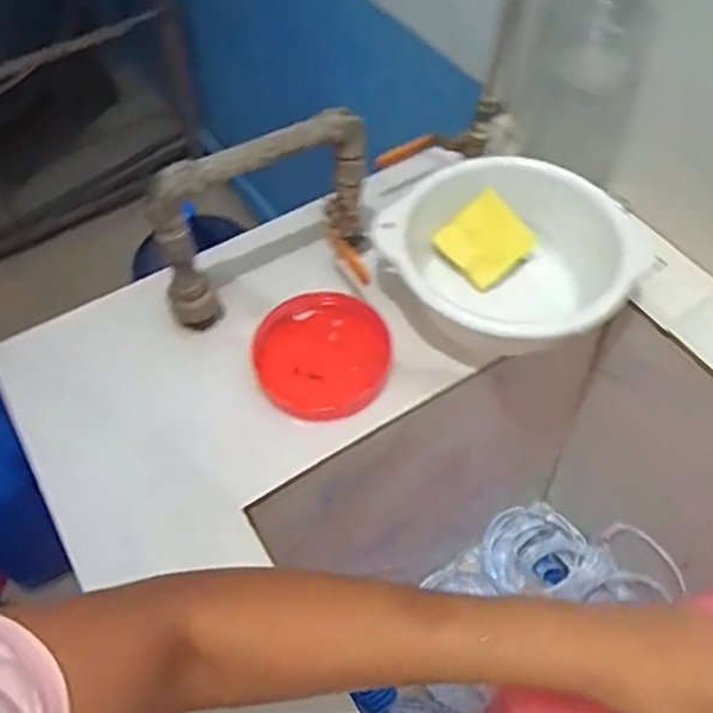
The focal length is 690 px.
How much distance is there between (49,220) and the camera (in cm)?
175.3

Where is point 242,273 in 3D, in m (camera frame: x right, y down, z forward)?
(-0.115, -0.083, 0.693)

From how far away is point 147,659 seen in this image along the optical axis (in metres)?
0.304

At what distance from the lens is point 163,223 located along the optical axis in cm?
53.8

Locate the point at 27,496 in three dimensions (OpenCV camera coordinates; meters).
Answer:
(-0.520, 0.221, 1.084)

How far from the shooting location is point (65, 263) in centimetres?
180.6

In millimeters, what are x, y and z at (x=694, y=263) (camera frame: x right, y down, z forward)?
(330, -90, 685)

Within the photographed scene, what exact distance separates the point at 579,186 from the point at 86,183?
4.882 feet

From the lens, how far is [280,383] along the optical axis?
603mm

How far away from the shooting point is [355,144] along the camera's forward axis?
587 mm

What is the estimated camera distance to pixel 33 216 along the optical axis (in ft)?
5.722

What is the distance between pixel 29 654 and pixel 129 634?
0.056 meters

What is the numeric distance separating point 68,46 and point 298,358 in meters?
1.259

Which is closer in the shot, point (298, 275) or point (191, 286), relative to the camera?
point (191, 286)

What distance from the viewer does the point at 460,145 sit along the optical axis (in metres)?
0.702

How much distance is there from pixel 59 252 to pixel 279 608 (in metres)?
1.677

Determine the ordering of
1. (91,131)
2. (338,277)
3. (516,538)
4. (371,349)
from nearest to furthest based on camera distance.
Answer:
(371,349)
(338,277)
(516,538)
(91,131)

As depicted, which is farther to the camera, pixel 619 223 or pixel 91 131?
pixel 91 131

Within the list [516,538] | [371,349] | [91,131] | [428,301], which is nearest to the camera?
[428,301]

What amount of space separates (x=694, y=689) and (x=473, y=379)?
32.4cm

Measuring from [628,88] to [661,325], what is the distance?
0.726ft

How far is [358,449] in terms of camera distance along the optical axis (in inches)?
23.32

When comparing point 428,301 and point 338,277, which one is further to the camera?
point 338,277
